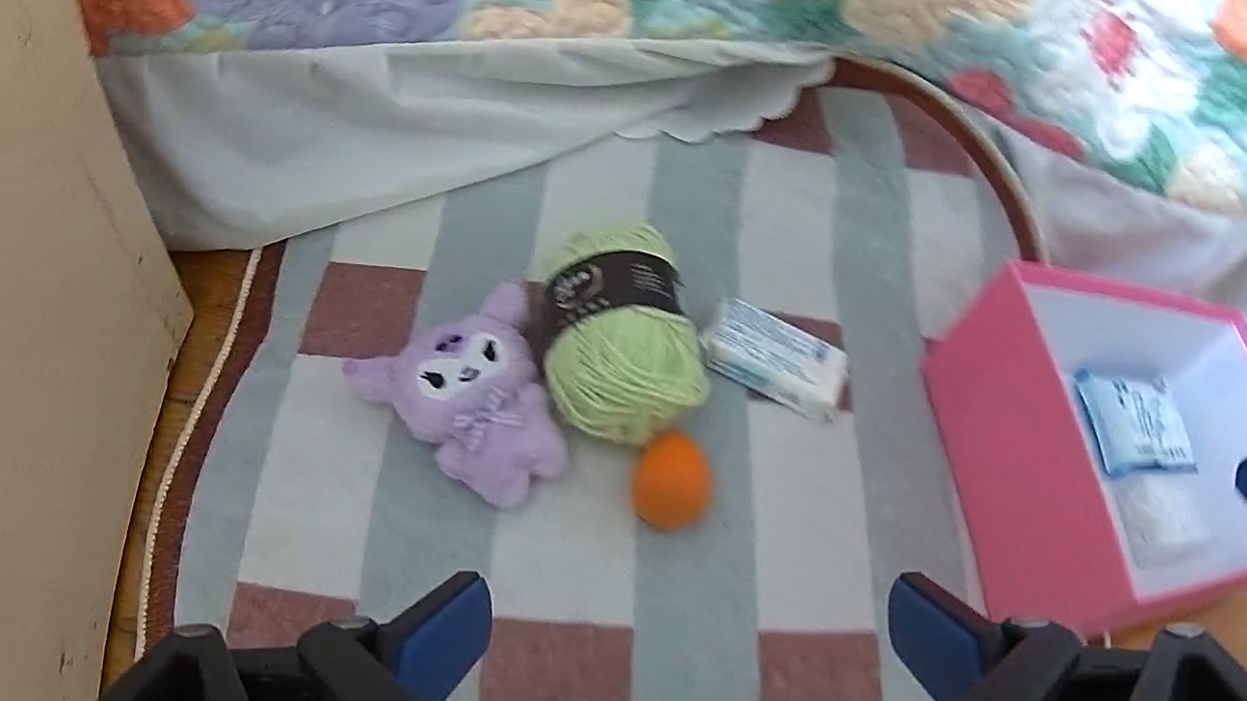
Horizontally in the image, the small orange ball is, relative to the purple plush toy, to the right.
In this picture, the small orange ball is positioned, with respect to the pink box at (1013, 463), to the left.
